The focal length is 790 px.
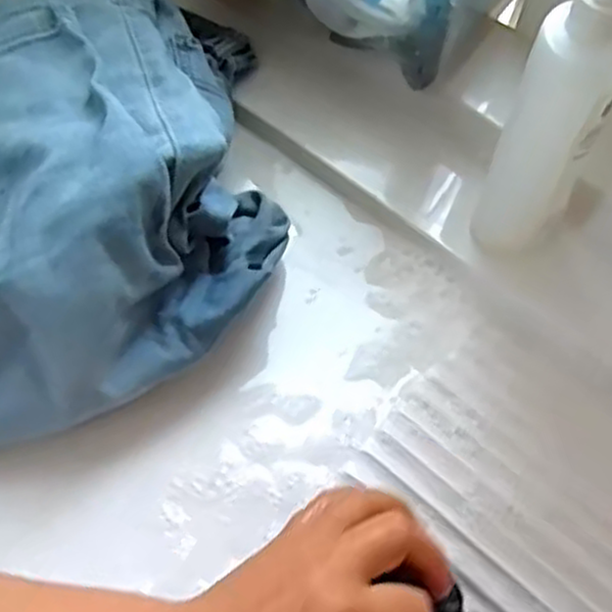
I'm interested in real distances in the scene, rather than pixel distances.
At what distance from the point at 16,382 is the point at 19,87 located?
0.672 feet

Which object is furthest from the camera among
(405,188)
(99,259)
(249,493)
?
(405,188)

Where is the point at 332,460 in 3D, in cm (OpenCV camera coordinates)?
(1.6, 9.1, 47.4)

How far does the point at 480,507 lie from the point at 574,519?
2.25 inches

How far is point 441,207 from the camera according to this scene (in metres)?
0.779

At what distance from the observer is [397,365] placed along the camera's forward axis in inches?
19.88

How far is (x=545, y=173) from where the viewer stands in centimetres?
47.0

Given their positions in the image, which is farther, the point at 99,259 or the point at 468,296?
the point at 468,296

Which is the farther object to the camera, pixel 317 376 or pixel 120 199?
pixel 317 376

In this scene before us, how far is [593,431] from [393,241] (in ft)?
0.599

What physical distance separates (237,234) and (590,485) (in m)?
0.272

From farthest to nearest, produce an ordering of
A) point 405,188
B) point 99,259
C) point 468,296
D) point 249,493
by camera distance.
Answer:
point 405,188 > point 468,296 > point 249,493 > point 99,259

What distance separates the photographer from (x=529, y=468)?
481 mm

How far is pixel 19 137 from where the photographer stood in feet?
1.557

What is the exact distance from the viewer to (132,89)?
1.664 ft

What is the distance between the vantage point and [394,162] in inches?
26.03

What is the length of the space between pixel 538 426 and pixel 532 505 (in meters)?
0.051

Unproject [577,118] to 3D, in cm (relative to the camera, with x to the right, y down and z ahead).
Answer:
(15.2, -10.5, 42.5)

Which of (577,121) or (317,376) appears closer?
(577,121)

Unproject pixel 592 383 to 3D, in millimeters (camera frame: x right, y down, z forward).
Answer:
(191, 51, 520)

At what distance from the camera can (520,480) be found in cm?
47.7

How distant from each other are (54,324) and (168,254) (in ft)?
0.235

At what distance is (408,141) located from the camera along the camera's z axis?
0.653m
